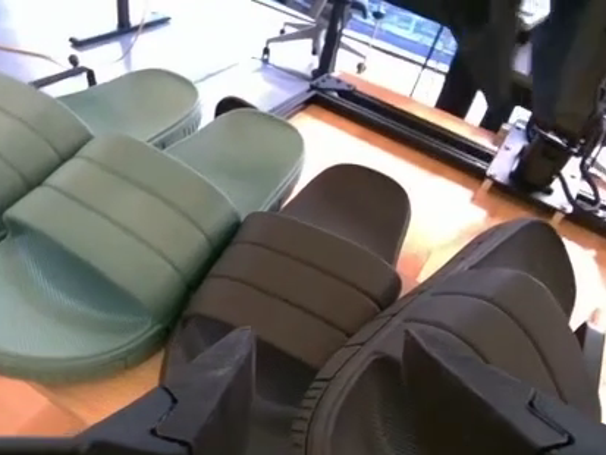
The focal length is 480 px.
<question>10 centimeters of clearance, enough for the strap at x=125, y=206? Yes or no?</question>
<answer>Yes.</answer>
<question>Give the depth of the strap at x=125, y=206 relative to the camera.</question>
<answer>21.4 centimeters.</answer>
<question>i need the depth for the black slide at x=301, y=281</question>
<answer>20.4 centimeters.</answer>
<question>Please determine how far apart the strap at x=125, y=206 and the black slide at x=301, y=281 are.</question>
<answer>8.6 centimeters.</answer>
